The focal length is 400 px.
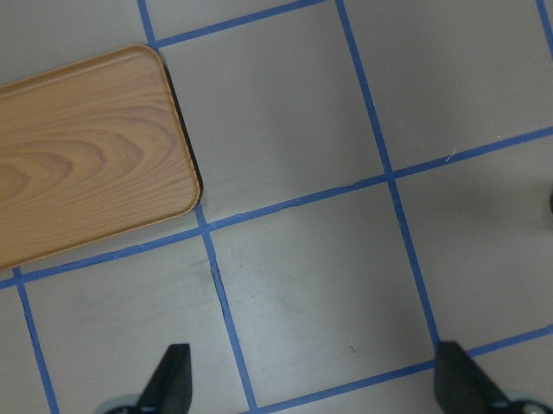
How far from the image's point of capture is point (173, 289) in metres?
0.500

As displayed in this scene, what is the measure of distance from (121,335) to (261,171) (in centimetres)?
27.1

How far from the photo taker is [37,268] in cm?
50.1

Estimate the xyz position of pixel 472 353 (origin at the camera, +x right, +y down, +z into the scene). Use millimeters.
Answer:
(239, 183, 496)

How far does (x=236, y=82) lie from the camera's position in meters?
0.502

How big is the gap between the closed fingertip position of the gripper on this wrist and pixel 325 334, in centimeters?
35.5

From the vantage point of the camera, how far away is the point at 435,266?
0.498 metres

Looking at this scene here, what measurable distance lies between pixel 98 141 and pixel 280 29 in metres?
0.268

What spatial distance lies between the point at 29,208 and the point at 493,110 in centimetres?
59.5

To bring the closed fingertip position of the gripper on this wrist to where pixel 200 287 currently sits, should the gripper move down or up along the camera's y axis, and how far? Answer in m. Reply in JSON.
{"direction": "down", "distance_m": 0.043}

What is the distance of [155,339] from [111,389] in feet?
0.279

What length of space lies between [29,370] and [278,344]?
1.036 ft

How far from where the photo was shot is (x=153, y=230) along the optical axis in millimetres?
500

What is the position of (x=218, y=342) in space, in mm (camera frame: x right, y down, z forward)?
(-77, 171, 498)

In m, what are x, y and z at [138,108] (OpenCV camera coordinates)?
(-0.177, -0.123, 0.500)

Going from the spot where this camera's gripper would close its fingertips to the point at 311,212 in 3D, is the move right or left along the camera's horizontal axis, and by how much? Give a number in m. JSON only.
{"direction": "right", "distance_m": 0.027}

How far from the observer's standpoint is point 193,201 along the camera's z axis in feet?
1.621

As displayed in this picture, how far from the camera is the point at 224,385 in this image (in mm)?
498

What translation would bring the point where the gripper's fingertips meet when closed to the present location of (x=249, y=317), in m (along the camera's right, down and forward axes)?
(-0.051, 0.081, 0.338)

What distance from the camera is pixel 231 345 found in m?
0.498

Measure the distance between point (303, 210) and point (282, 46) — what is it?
208 millimetres

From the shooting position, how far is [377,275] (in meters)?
0.498
